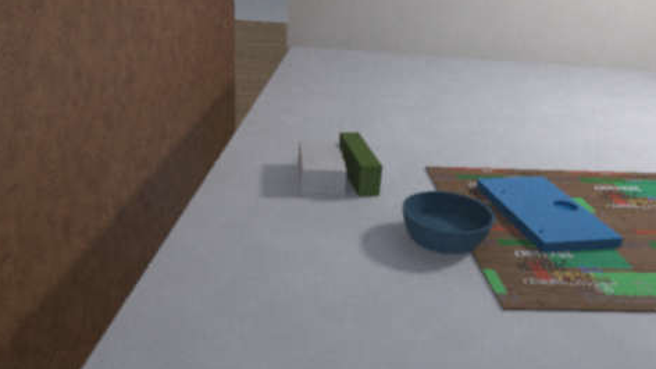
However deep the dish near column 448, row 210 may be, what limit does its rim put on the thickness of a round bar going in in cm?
8.2
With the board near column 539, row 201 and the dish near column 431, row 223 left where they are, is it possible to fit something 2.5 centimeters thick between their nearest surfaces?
Yes
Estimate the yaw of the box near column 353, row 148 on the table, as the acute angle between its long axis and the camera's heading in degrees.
13
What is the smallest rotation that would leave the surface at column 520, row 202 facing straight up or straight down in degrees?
0
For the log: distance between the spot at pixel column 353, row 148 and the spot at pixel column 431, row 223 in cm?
14.5
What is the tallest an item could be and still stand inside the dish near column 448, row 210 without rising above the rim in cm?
2.1
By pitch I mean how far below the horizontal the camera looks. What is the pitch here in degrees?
25
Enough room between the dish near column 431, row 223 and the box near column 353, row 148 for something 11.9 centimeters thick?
No
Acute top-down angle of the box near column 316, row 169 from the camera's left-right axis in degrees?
85
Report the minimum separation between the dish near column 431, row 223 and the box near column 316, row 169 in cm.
8.3
